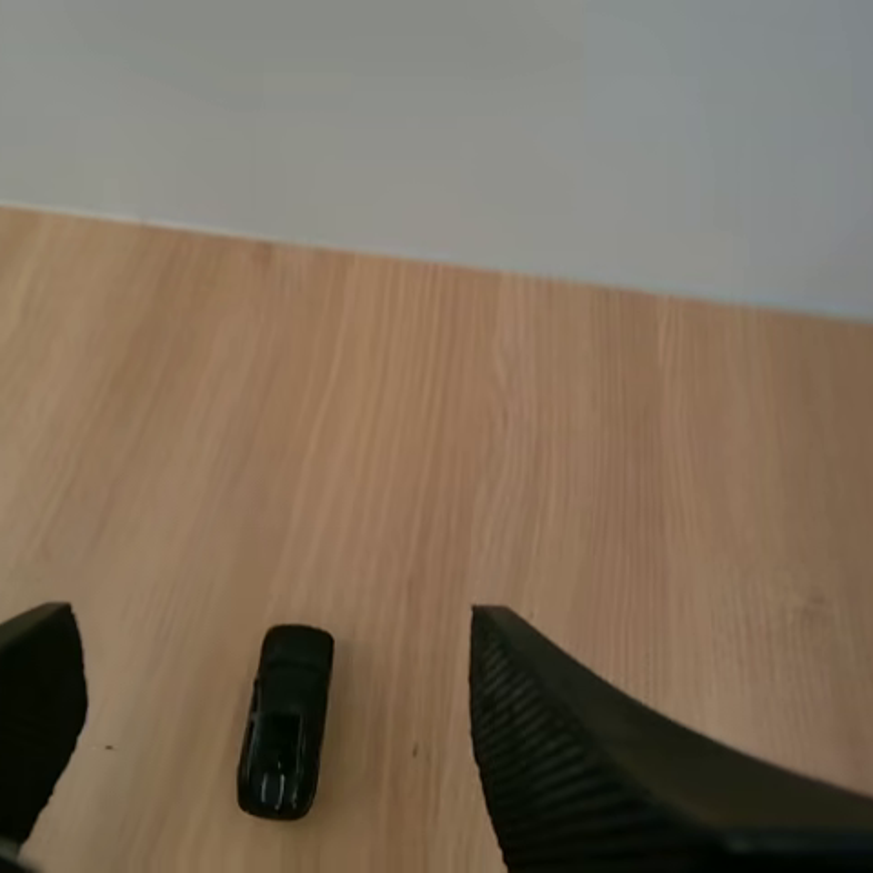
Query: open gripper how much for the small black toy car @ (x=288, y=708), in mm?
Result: roughly 26mm
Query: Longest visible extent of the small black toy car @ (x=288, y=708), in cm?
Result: roughly 6.5cm
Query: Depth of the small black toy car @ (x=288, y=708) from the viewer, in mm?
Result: roughly 248mm
